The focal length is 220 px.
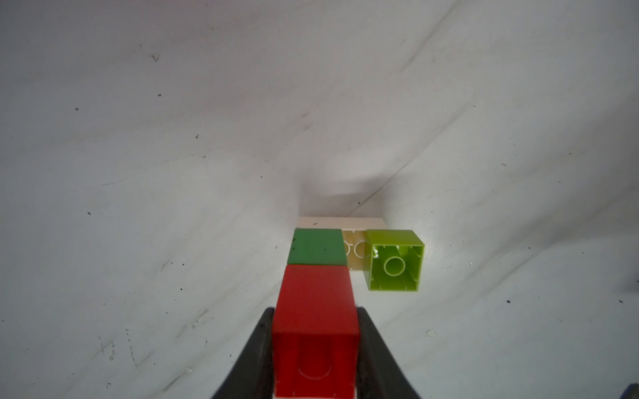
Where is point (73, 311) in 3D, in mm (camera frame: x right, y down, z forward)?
(-219, 98, 201)

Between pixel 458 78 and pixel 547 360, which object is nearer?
pixel 458 78

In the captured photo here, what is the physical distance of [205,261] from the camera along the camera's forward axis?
0.602 feet

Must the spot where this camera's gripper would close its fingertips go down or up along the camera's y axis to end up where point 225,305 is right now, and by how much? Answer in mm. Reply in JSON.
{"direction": "down", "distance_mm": 39}

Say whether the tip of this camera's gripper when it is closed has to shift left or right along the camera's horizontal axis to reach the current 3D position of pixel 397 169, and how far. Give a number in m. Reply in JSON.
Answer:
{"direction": "right", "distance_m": 0.057}

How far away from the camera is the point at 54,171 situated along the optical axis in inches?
6.56

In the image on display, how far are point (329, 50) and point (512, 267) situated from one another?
20.6 cm

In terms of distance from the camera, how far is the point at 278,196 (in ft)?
0.547

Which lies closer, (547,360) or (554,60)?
(554,60)

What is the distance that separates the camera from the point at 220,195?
0.551 feet

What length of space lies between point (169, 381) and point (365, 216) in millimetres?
246

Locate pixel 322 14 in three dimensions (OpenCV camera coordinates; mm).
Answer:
(3, -103, 137)

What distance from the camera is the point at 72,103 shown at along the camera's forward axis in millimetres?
154

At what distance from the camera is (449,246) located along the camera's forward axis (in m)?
0.174

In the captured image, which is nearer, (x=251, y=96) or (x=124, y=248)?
(x=251, y=96)

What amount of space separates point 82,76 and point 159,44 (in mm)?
59

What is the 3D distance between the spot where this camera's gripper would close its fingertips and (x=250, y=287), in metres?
0.111

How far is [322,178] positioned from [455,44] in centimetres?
11.5

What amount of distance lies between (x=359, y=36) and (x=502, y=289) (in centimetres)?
21.2

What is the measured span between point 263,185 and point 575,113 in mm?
215

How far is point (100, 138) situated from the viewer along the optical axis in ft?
0.524

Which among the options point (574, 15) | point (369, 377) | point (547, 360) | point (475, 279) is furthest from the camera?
point (547, 360)

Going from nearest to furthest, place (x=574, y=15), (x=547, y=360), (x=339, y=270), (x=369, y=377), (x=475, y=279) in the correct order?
(x=369, y=377) < (x=339, y=270) < (x=574, y=15) < (x=475, y=279) < (x=547, y=360)

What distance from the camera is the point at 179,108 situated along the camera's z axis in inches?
6.02

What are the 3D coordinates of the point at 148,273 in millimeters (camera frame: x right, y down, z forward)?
(-141, 62, 188)

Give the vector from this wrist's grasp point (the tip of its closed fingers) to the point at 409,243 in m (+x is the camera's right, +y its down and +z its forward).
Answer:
(0.054, -0.023, 0.037)

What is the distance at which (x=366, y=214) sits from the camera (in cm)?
16.9
